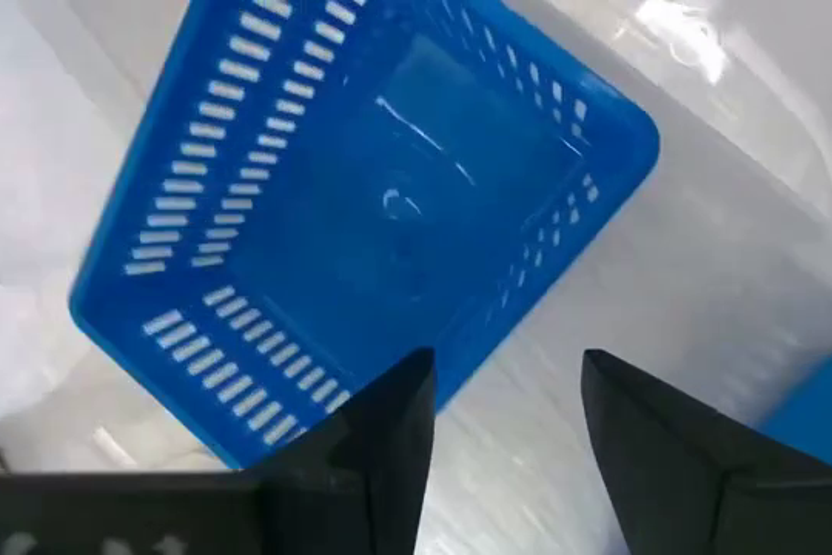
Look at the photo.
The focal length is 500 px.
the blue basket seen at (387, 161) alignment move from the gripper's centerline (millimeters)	39 to the left / 34 up
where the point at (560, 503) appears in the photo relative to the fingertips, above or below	below
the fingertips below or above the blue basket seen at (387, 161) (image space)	below
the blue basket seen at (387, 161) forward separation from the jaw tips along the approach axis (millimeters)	93
